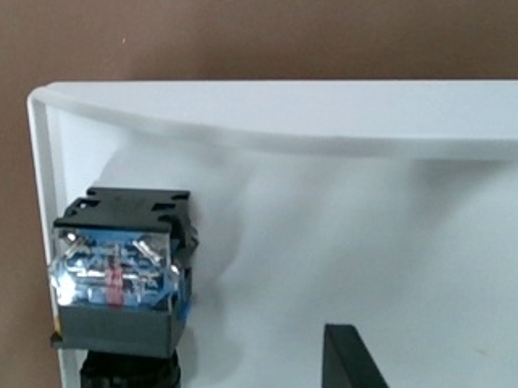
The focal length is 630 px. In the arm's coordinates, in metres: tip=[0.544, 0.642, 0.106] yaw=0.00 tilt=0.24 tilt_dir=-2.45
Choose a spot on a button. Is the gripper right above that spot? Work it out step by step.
Button: pixel (128, 286)
Where the gripper would land: (169, 282)
Offset right in the picture: about -0.013 m
Offset up in the picture: about -0.003 m
Picture right, in the arm's axes = (cos(yaw), sin(yaw)) = (cos(0.00), sin(0.00)) = (1.000, 0.000)
Picture up, in the arm's axes = (-sin(yaw), cos(yaw)) = (0.000, 1.000)
Move = offset right * picture right + offset up * picture up = -0.013 * (1.000, 0.000) + (-0.003) * (0.000, 1.000) = (-0.013, -0.003) m
New position = tip + move = (0.544, 0.642) + (-0.013, -0.003) = (0.531, 0.639) m
Distance to move = sqrt((-0.013)^2 + (-0.003)^2) = 0.013 m
Lined up (within 0.02 m)? 0.013 < 0.02, so yes
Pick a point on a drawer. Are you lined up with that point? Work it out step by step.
Drawer: pixel (475, 206)
Where the gripper would land: (169, 282)
Offset right in the picture: about 0.094 m
Offset up in the picture: about 0.018 m
Picture right, in the arm's axes = (cos(yaw), sin(yaw)) = (cos(0.00), sin(0.00)) = (1.000, 0.000)
Picture up, in the arm's axes = (-sin(yaw), cos(yaw)) = (0.000, 1.000)
Move = offset right * picture right + offset up * picture up = 0.094 * (1.000, 0.000) + 0.018 * (0.000, 1.000) = (0.094, 0.018) m
New position = tip + move = (0.544, 0.642) + (0.094, 0.018) = (0.638, 0.660) m
Distance to move = sqrt(0.094^2 + 0.018^2) = 0.096 m
Lined up (within 0.02 m)? 0.096 >= 0.02, so no
